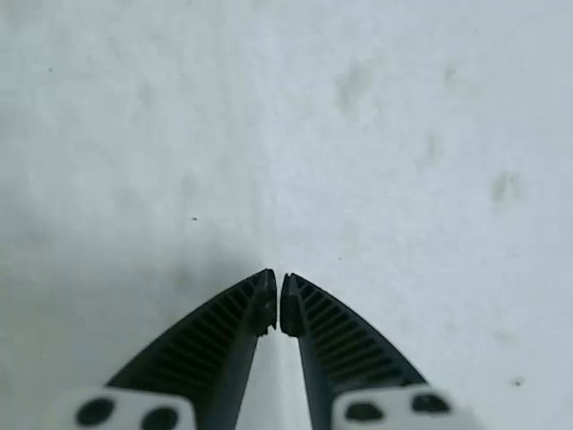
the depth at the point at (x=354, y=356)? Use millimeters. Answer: 92 millimeters
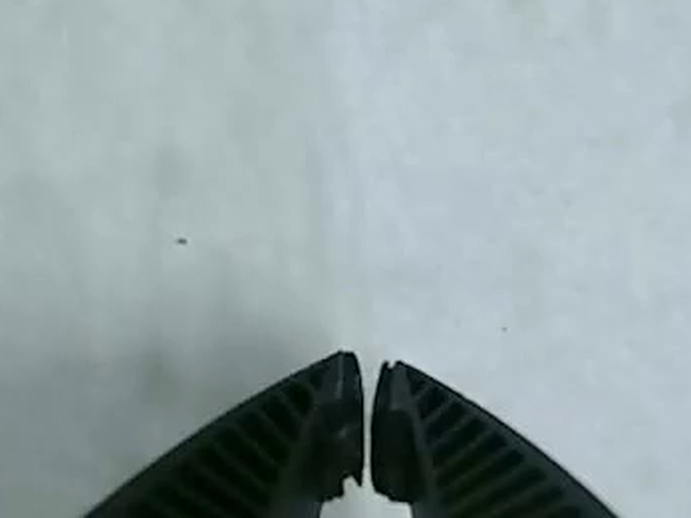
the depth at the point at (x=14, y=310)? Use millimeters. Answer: 130 millimeters
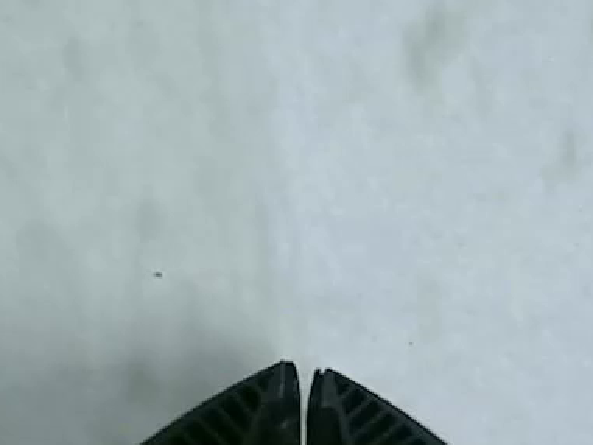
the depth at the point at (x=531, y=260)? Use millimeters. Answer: 154 millimeters
